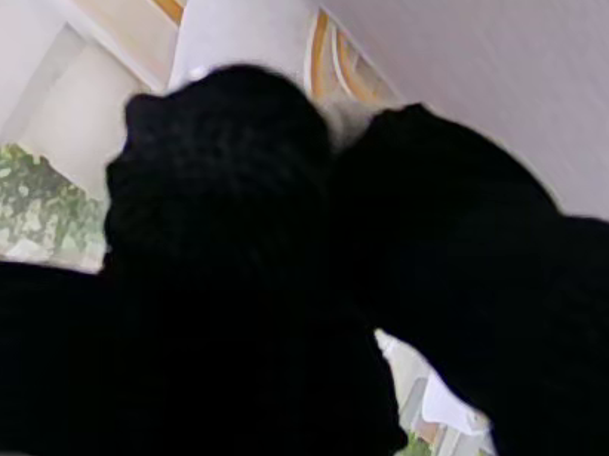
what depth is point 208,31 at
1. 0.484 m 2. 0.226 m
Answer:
1. 0.484 m
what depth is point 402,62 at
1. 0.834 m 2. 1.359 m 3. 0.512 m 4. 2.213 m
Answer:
3. 0.512 m
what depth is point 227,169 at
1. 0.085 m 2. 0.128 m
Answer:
1. 0.085 m
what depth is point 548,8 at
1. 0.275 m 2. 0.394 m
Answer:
2. 0.394 m
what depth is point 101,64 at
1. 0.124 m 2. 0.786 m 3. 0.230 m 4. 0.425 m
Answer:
4. 0.425 m
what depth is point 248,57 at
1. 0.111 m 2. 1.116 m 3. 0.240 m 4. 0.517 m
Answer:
4. 0.517 m
